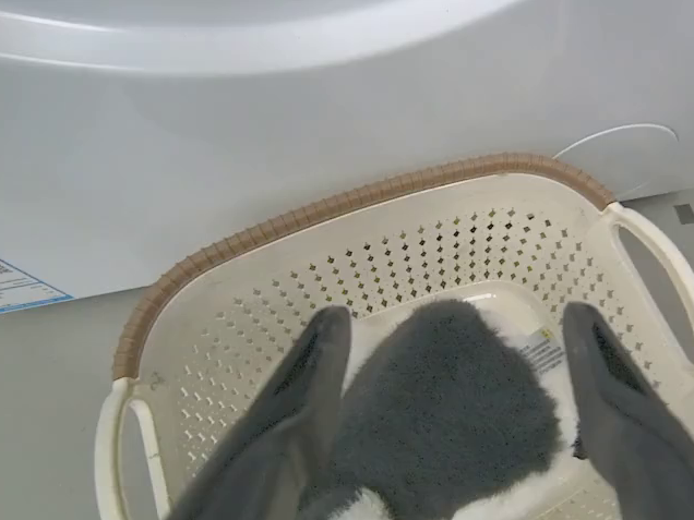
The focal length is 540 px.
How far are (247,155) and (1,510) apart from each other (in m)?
0.34

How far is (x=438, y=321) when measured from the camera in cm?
31.9

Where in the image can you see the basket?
(368, 195)

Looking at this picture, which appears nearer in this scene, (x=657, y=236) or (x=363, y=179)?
(x=657, y=236)

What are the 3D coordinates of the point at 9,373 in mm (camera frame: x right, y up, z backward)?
(-269, -94, -494)

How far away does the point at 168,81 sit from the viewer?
0.977ft

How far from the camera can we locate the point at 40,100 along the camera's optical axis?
1.002ft

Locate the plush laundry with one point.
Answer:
(442,424)

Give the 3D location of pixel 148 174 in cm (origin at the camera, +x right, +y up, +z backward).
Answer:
(-11.3, 4.9, -35.9)

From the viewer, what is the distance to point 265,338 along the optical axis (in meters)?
0.37

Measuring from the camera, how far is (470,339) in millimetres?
306

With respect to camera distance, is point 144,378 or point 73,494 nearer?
point 144,378

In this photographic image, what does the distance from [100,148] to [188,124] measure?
0.05 m

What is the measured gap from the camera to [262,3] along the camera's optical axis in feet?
0.90

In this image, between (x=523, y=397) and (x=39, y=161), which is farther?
(x=39, y=161)

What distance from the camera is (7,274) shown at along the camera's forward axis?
17.54 inches

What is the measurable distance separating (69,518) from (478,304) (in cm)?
35.1

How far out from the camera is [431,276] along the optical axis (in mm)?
389

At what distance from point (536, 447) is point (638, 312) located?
10.4 cm
